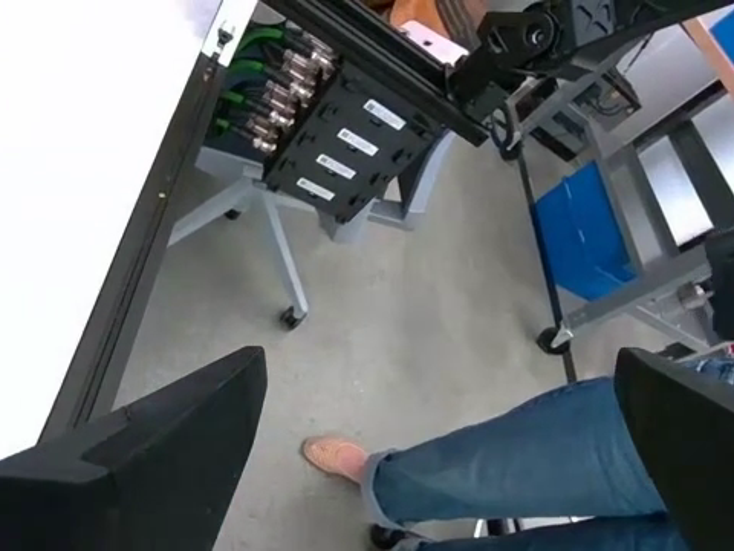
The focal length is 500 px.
**Question:** Compare the depth of the spot at pixel (662, 391) and the spot at pixel (23, 141). Which is farther?
**Answer:** spot at pixel (23, 141)

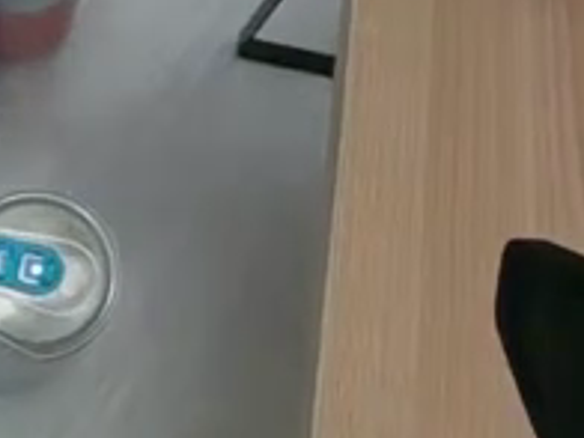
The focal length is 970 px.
**Question:** Compare the depth of the spot at pixel (248, 397) and the spot at pixel (481, 260). Which is farther?
**Answer:** spot at pixel (248, 397)

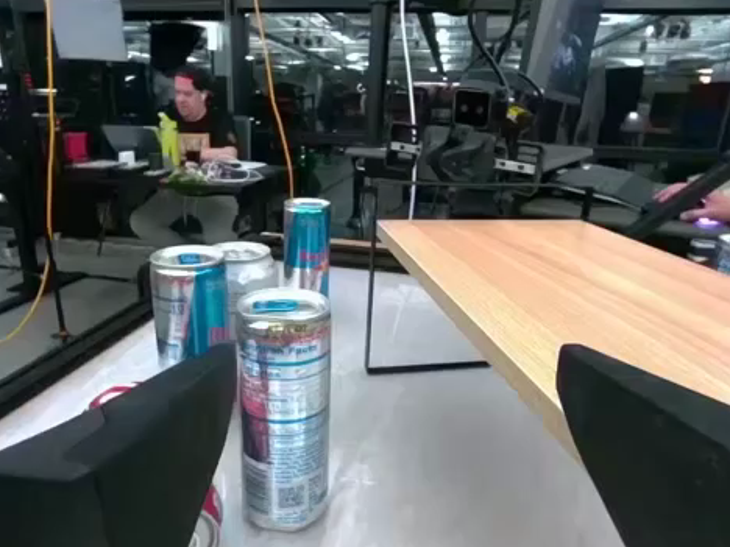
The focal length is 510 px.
**Question:** Compare the depth of the spot at pixel (106, 88) and the spot at pixel (27, 195). Which is farther?
**Answer:** spot at pixel (106, 88)

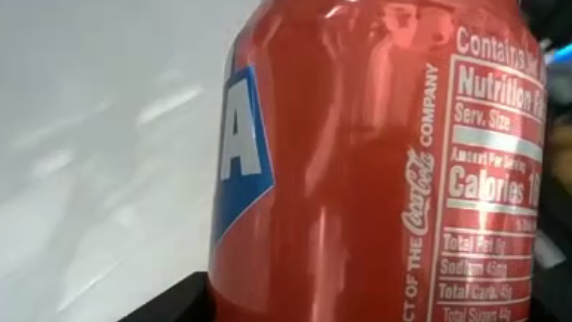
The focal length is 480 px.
**Question:** Compare the depth of the spot at pixel (368, 76) and the spot at pixel (565, 263). Which is farther?
**Answer:** spot at pixel (565, 263)

